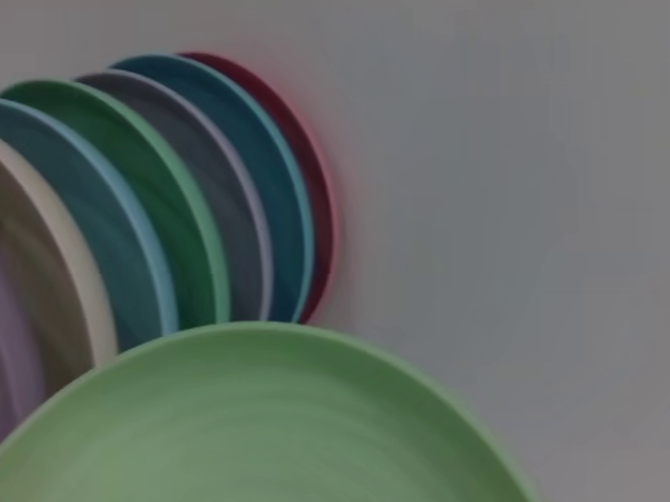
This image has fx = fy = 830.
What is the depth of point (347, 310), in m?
0.510
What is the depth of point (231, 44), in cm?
49.5
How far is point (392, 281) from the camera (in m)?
0.484
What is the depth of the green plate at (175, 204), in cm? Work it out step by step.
Actual size ≈ 13.4 cm
Opposite edges: (53, 82), (229, 305)
Size in pixels = √((229 - 53)² + (305 - 82)²) = 284 px
Depth = focal length × actual size / size in pixels = 830 × 13.4 / 284 = 39.2 cm
